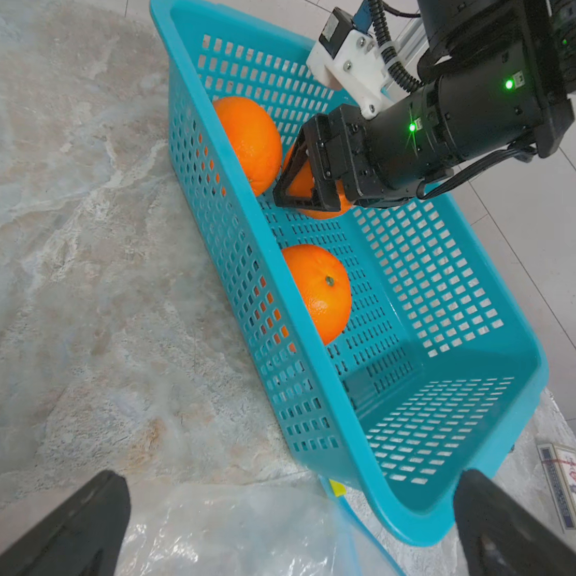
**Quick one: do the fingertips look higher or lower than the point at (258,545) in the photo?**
higher

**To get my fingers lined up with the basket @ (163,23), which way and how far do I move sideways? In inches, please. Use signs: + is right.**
-3.2

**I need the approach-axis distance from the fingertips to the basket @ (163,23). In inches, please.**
8.0

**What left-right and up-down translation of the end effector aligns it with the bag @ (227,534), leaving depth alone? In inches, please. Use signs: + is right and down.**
(-1.5, 5.2)

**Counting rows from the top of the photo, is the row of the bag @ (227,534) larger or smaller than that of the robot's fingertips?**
larger

